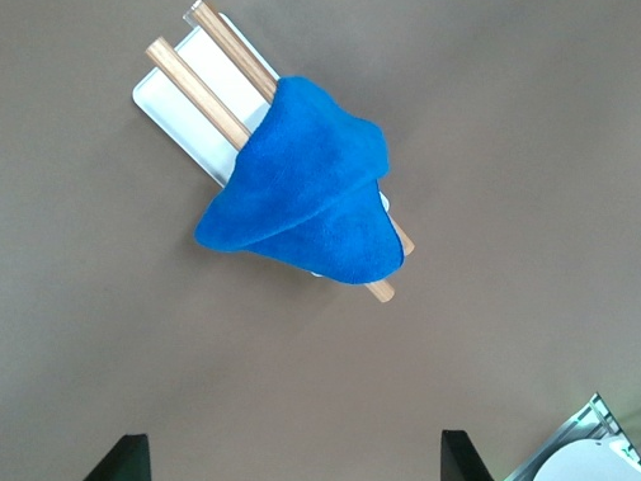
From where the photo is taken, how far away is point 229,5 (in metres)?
0.43

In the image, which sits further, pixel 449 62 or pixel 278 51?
pixel 449 62

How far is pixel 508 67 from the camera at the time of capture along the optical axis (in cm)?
51.0

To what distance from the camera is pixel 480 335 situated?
57.0 centimetres

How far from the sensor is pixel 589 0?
520mm

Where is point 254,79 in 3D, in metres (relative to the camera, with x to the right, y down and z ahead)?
(-0.046, -0.111, 0.344)

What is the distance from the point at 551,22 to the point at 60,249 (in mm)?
531

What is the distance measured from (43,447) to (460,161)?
49.7cm

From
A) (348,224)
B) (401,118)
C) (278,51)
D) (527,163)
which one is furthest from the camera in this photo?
(527,163)

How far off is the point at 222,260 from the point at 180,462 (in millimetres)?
217

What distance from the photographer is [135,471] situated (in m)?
0.14

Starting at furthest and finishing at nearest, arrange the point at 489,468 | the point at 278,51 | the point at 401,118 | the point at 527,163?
the point at 489,468
the point at 527,163
the point at 401,118
the point at 278,51

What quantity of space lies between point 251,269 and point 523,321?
335mm

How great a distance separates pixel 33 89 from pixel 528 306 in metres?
0.55

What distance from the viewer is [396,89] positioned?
1.585ft

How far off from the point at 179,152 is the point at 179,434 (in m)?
0.28

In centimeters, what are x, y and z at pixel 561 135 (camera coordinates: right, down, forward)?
(26.8, -11.7, 54.4)

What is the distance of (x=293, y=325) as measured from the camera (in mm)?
504

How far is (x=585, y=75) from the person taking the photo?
1.761ft

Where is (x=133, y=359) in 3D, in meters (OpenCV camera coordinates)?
(-0.177, 0.114, 0.466)

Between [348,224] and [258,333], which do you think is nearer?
[348,224]

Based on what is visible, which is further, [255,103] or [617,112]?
[617,112]

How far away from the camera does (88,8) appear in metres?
0.40
